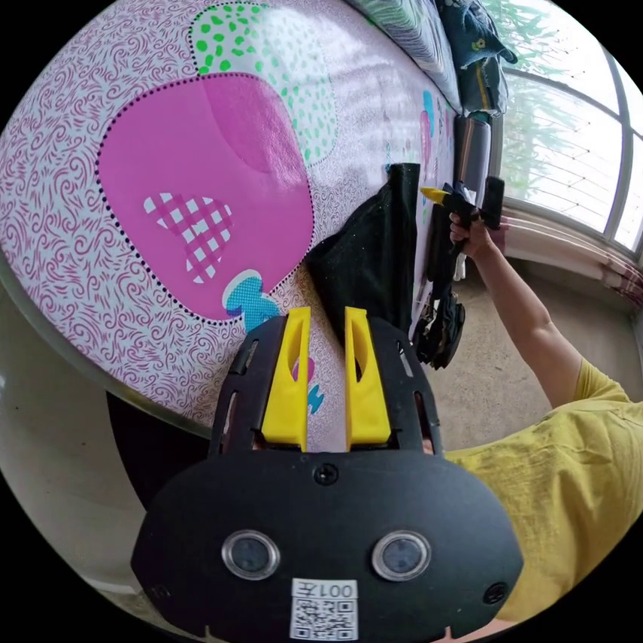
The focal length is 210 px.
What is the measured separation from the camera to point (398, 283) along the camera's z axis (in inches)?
16.39

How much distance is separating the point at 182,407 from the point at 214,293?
0.078 m

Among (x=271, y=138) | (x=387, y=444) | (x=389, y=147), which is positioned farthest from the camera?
(x=389, y=147)

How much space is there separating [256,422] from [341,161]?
21.7cm

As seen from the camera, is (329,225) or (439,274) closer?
(329,225)

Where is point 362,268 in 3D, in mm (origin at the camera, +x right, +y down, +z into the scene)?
(49, -64, 245)

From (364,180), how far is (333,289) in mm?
141

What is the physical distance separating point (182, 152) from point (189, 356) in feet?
0.364

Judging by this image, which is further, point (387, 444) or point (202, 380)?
point (202, 380)

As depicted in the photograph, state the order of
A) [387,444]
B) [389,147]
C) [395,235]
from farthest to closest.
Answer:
[395,235] > [389,147] > [387,444]

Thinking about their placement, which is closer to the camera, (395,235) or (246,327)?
(246,327)

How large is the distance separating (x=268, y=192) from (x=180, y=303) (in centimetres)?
8.8

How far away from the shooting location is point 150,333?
89 mm

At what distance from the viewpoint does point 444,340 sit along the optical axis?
909 mm

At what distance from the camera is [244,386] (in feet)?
0.260

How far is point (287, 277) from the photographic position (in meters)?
0.166

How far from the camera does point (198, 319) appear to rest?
0.112 m

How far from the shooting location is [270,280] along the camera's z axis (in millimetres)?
152

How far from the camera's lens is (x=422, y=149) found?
369mm

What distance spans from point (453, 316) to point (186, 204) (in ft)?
3.473

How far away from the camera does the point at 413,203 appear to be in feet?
1.172

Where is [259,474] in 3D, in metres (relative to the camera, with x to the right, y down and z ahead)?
(-0.017, 0.041, 0.048)

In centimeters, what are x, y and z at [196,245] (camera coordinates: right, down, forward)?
(-6.7, -4.0, 9.8)
